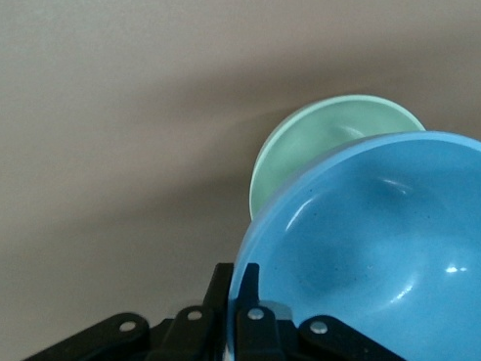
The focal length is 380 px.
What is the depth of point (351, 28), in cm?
28.0
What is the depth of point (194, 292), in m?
0.321
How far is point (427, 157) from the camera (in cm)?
14.6
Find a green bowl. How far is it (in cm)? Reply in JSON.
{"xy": [328, 123], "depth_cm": 27.5}
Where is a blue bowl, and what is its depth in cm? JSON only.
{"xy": [415, 237], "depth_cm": 17.0}
